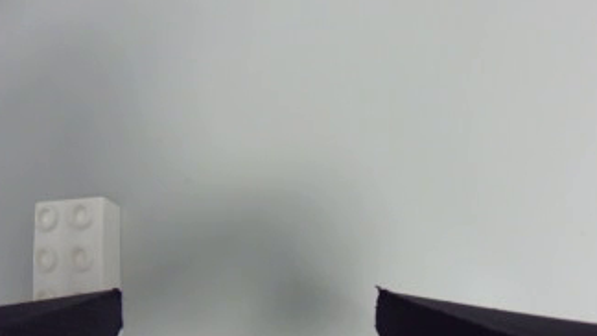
In this image, the depth of pixel x=409, y=174 is roughly 17.0 cm.
Pixel x=117, y=303 and pixel x=312, y=82 differ in depth, and the closer of them is pixel x=117, y=303.
Relative to the camera, pixel x=65, y=37 sits at a depth of 19.0 cm.
